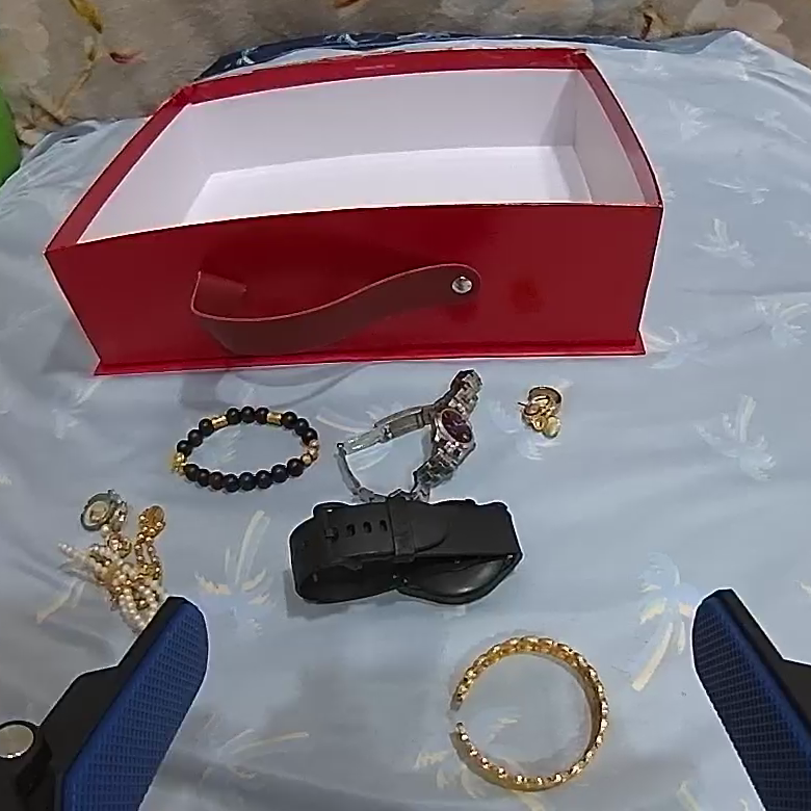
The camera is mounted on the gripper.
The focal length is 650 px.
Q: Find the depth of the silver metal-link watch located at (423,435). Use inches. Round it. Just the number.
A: 12
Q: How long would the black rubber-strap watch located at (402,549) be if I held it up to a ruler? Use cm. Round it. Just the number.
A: 9
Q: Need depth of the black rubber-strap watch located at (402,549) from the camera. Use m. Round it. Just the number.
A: 0.23
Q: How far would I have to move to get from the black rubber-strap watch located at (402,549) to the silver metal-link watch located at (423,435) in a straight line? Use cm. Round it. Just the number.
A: 9
